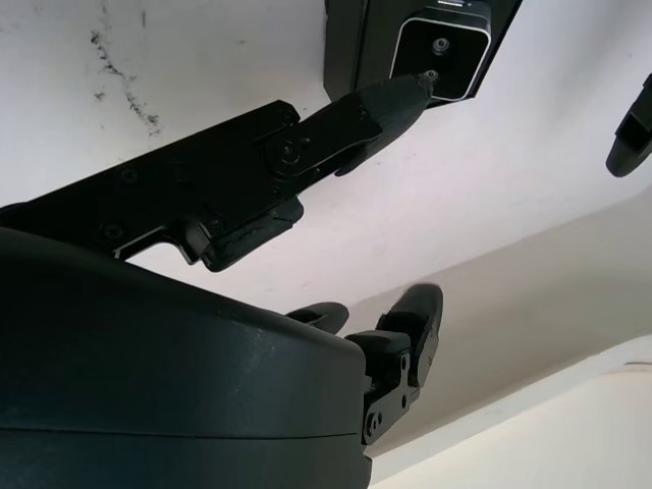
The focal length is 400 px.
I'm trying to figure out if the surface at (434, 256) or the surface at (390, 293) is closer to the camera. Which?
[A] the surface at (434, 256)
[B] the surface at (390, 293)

[A] the surface at (434, 256)

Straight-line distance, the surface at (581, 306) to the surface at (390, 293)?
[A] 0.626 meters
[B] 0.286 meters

[A] 0.626 meters

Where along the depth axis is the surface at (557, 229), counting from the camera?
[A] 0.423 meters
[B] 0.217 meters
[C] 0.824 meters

[C] 0.824 meters

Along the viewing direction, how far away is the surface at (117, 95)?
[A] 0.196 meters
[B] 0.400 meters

[A] 0.196 meters

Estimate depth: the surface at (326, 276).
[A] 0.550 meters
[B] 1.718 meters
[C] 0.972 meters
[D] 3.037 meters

[A] 0.550 meters

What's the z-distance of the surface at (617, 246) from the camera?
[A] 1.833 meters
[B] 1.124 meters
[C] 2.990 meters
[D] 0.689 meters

[B] 1.124 meters

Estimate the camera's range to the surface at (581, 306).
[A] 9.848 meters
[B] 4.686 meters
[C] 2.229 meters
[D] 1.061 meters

[D] 1.061 meters

